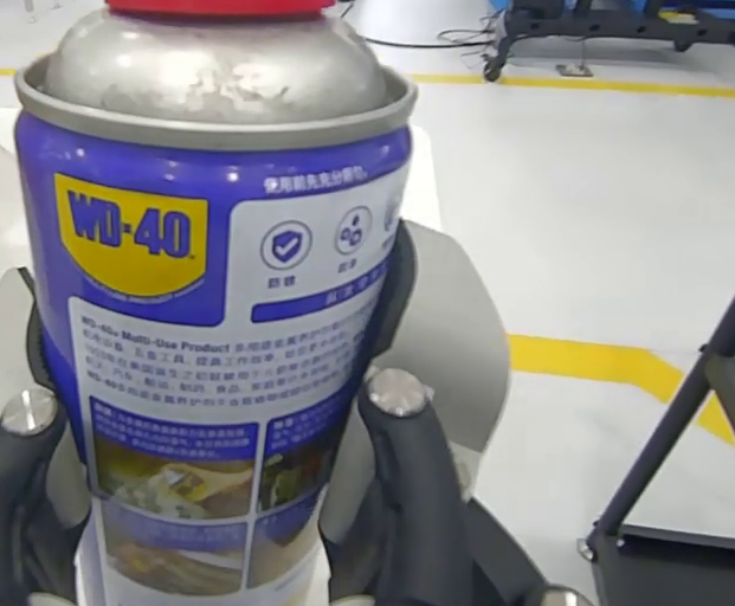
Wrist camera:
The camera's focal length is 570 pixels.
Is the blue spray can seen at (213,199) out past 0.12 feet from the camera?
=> Yes
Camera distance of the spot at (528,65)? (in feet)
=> 8.6
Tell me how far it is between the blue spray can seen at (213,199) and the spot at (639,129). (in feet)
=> 7.9
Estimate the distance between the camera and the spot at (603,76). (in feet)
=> 8.5
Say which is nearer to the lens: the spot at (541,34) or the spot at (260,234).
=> spot at (260,234)
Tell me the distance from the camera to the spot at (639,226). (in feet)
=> 5.6
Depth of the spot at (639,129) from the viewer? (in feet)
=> 7.2
